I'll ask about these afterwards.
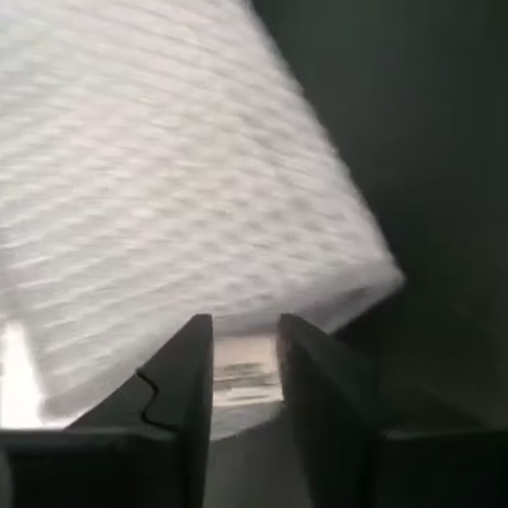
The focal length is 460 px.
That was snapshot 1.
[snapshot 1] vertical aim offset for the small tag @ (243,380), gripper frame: Down: 30 mm
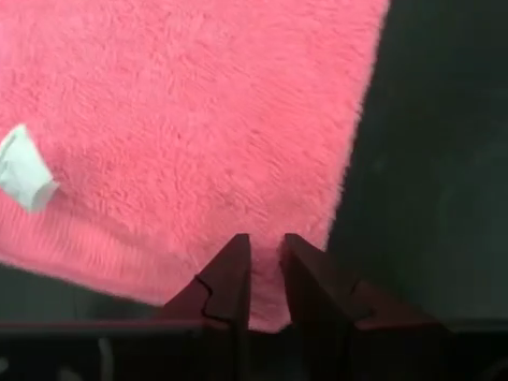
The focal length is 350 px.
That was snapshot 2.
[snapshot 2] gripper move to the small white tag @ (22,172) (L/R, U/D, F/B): Left: 82 mm, up: 22 mm, forward: 14 mm
